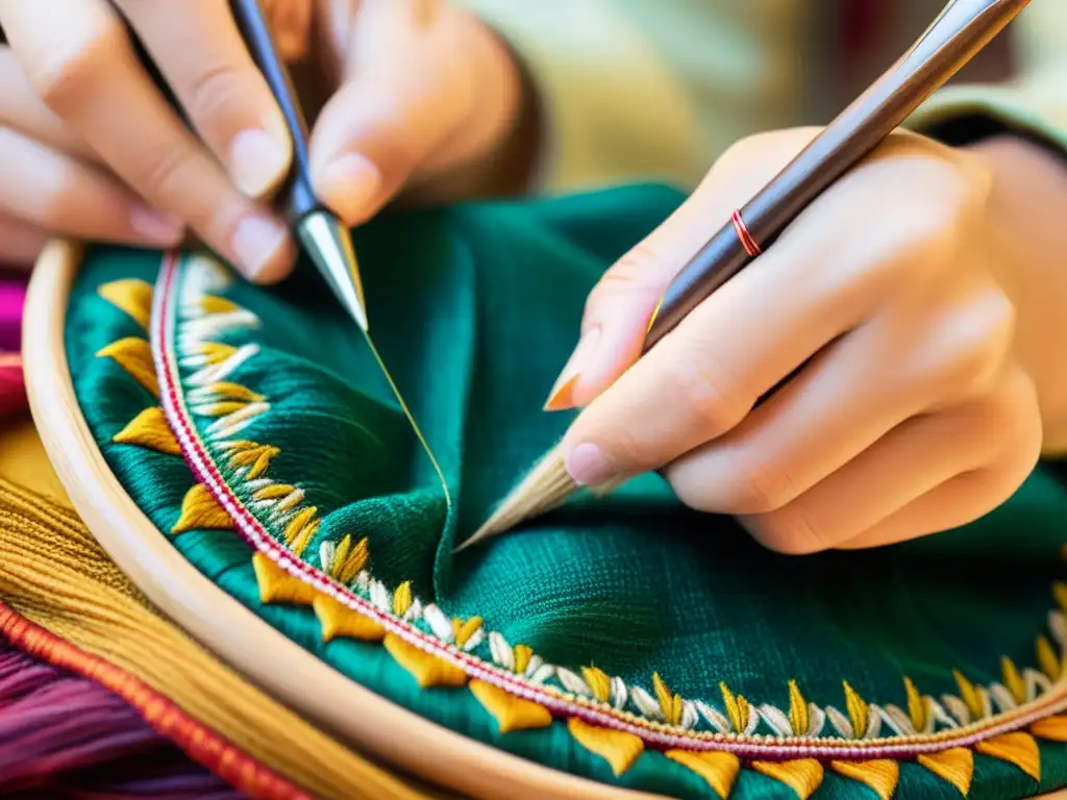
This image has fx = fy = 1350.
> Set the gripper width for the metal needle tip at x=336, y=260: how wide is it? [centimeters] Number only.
0.7
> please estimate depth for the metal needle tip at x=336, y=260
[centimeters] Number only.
23.0
